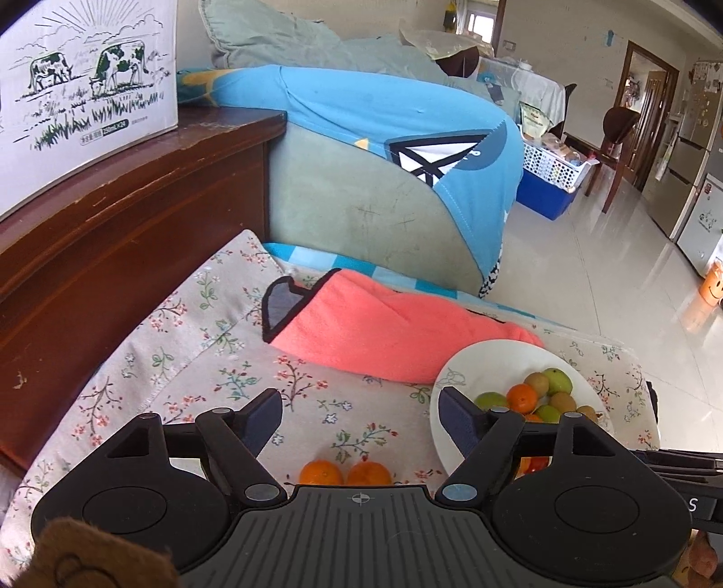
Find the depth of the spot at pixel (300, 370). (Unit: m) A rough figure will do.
0.30 m

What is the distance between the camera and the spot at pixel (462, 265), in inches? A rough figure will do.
16 in

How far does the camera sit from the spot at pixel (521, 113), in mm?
1360 mm

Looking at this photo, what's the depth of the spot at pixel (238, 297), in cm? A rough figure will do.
36 cm

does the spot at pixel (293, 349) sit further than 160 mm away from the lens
yes

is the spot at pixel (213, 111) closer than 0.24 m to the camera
no

